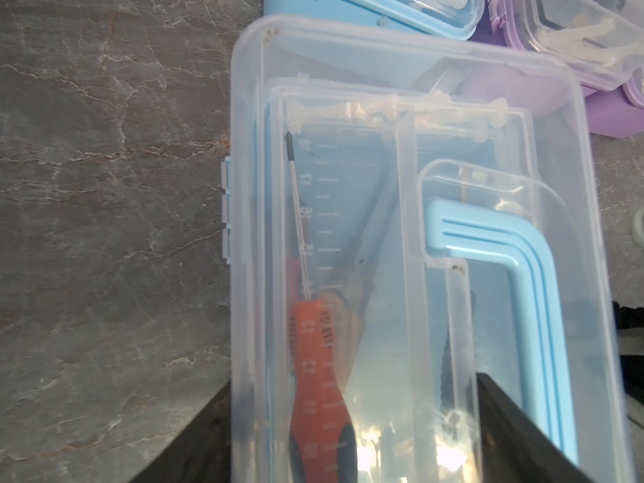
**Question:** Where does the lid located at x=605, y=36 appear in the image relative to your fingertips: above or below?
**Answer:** Above.

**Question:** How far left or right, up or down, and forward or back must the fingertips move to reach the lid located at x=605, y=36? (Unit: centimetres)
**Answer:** Right: 20.9 centimetres / up: 12.7 centimetres / forward: 20.5 centimetres.

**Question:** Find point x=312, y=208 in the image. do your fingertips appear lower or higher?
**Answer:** Lower.

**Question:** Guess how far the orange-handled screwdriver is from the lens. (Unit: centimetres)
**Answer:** 8.0 centimetres.

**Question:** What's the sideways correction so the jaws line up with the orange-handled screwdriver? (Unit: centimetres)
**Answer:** Left: 0.8 centimetres.

